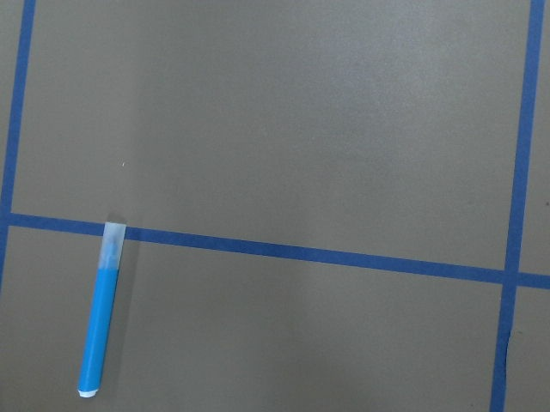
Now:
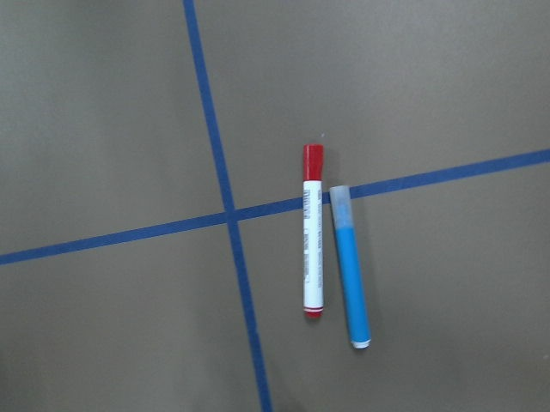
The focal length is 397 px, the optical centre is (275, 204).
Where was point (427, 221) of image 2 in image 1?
[194, 285]
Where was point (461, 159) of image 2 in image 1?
[244, 233]
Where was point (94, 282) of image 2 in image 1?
out of view
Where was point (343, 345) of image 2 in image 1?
[74, 386]
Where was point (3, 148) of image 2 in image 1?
out of view
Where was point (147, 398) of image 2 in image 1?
out of view
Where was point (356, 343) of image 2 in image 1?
[80, 392]
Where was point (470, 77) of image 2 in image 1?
[278, 156]
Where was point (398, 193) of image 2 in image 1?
[175, 248]
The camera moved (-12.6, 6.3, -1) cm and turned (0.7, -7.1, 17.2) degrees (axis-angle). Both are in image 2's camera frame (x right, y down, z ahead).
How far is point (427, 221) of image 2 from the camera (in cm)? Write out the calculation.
Same point in image 1: (194, 285)
Lens distortion: small
With the camera's turn undone = (194, 285) rotated by (-0.7, 7.1, -17.2) degrees = (271, 302)
Shift in x = 271 - 427 = -156 px
Pixels from centre = 271 - 275 = -4 px
Depth = (focal length · move right - pixels from centre · move ahead) / shift = (397 · (-12.6) - (-4) · (-1)) / (-156) = (-5002.2 - 4) / (-156) = -5006.2 / (-156) = 32.1 cm
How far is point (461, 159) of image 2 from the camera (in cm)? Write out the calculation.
Same point in image 1: (244, 233)
Lens distortion: small
With the camera's turn undone = (244, 233) rotated by (-0.7, 7.1, -17.2) degrees = (303, 238)
Shift in x = 303 - 461 = -158 px
Pixels from centre = 303 - 275 = 28 px
Depth = (focal length · move right - pixels from centre · move ahead) / shift = (397 · (-12.6) - 28 · (-1)) / (-158) = (-5002.2 - (-28)) / (-158) = -4974.2 / (-158) = 31.5 cm
